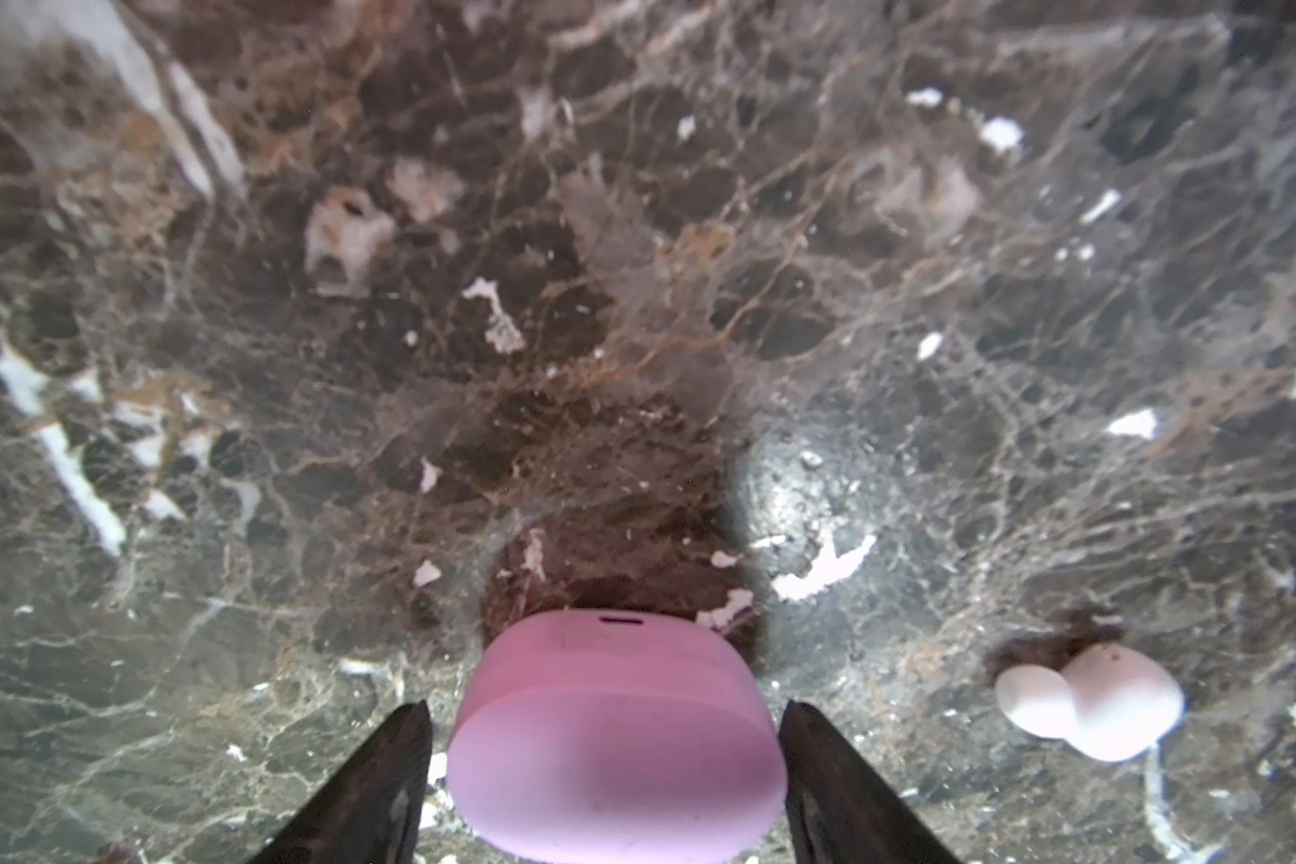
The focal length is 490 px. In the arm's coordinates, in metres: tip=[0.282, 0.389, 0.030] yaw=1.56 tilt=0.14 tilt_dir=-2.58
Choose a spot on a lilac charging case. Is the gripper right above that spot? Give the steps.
Lilac charging case: pixel (618, 763)
Where the gripper would land: (595, 732)
Error right in the picture ≈ 0.005 m
Error up in the picture ≈ 0.008 m (measured in the arm's xy plane; from this camera angle, the point appears below the landing spot)
Picture right, in the arm's axes = (cos(yaw), sin(yaw)) = (cos(1.56), sin(1.56)) = (0.011, 1.000)
Picture up, in the arm's axes = (-sin(yaw), cos(yaw)) = (-1.000, 0.011)
Move = error right × picture right + error up × picture up = 0.005 × (0.011, 1.000) + 0.008 × (-1.000, 0.011) = (-0.008, 0.005) m
Goal = tip + move = (0.282, 0.389) + (-0.008, 0.005) = (0.274, 0.394) m
Distance to move = √((-0.008)² + 0.005²) = 0.009 m
Lined up (within 0.02 m)? 0.009 < 0.02, so yes
